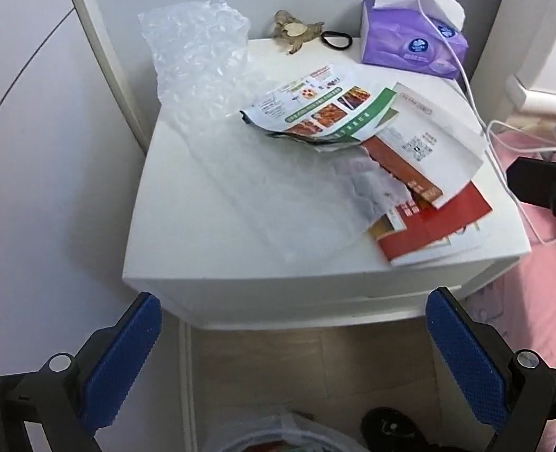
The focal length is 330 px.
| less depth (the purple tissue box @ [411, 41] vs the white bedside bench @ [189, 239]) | white bedside bench |
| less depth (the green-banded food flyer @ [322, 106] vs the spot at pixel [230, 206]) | spot at pixel [230, 206] |
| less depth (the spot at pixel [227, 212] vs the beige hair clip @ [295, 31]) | spot at pixel [227, 212] |
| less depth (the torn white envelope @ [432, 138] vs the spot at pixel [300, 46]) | torn white envelope @ [432, 138] |
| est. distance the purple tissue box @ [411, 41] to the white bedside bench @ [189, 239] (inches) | 13.3 |
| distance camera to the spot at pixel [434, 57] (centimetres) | 33.8 |
